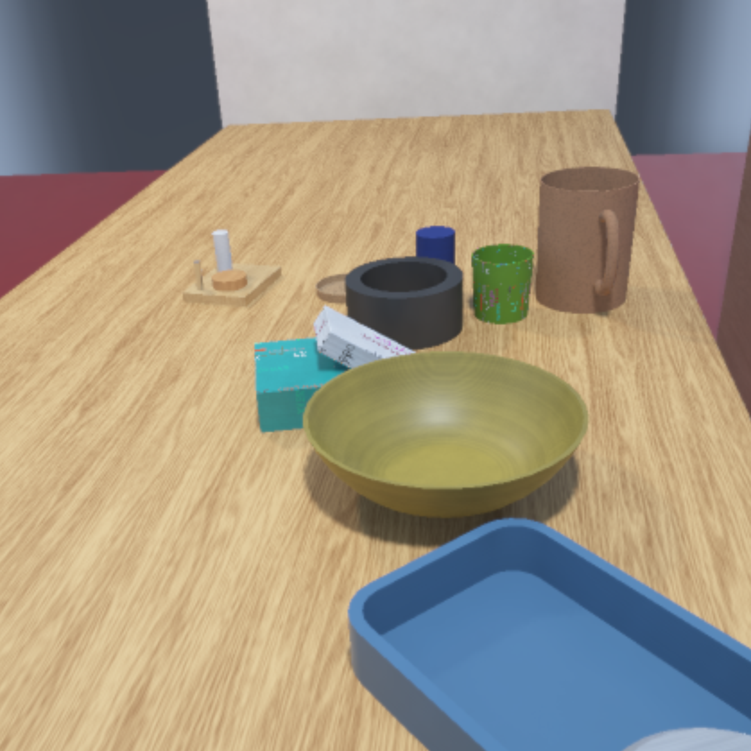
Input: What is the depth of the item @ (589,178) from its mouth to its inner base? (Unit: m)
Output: 0.11 m
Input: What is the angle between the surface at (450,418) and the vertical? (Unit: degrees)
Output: 50°
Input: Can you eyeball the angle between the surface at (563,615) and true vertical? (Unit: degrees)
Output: 90°
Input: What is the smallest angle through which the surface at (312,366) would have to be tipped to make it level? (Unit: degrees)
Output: 0°
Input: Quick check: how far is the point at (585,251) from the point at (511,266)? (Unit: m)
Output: 0.07 m
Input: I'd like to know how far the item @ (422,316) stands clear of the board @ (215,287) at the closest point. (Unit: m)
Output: 0.12 m
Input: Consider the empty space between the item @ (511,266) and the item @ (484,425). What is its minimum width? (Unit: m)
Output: 0.17 m
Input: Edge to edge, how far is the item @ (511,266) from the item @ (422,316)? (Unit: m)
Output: 0.01 m
